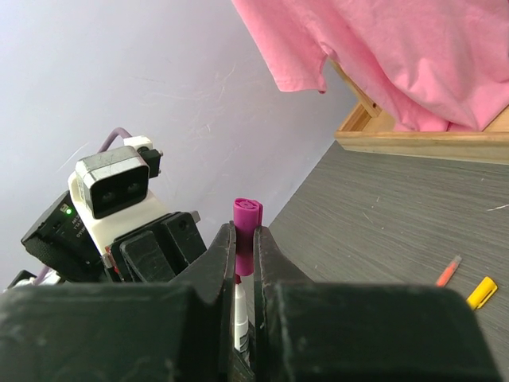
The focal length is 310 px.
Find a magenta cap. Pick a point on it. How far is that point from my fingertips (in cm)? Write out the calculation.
Where the fingertips would meet: pixel (245, 232), depth ≈ 14.9 cm
Magenta cap: pixel (248, 211), depth ≈ 13.5 cm
Forward = object depth − fingertip depth = 13.5 − 14.9 = -1.4 cm
Right of the fingertips ≈ 0.1 cm
Down from the fingertips ≈ -1.1 cm
Distance = √(forward² + right² + down²) = √((-1.4)² + 0.1² + (-1.1)²) = 1.8 cm
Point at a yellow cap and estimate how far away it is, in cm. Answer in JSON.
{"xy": [487, 288], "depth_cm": 34.9}
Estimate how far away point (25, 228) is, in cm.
64.5
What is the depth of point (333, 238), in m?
0.59
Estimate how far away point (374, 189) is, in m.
0.58
